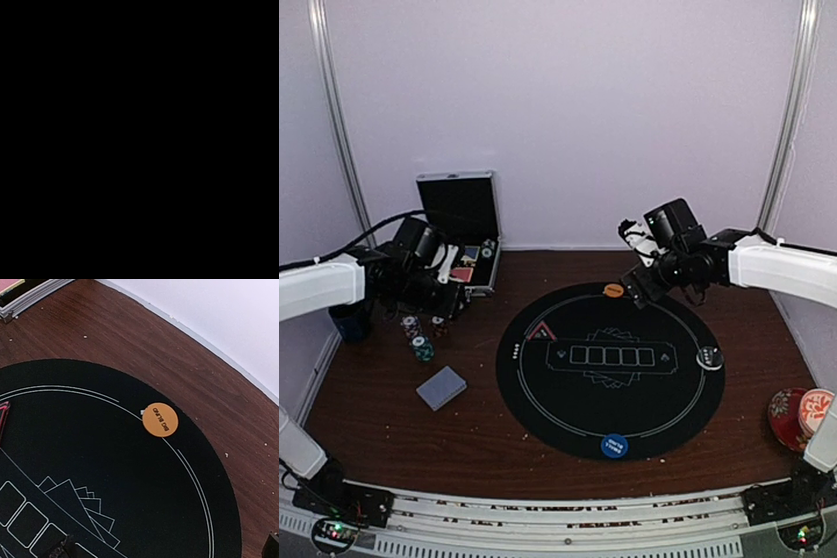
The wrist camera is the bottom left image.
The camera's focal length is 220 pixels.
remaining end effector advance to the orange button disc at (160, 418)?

21.4 centimeters.

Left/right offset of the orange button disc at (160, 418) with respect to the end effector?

1.4 centimeters left.

